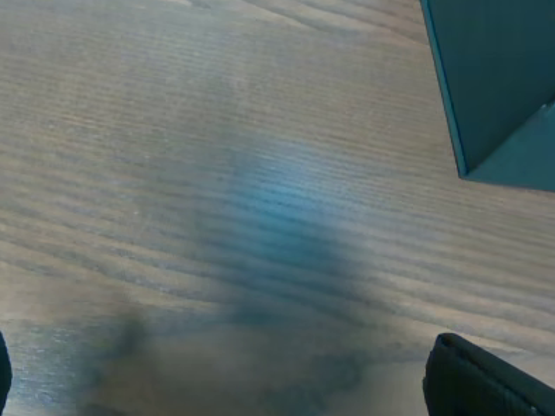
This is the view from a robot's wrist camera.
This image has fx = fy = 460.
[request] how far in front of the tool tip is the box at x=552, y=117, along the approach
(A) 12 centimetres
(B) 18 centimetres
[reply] (A)
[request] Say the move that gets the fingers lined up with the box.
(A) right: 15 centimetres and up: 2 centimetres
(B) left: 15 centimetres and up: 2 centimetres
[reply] (A)
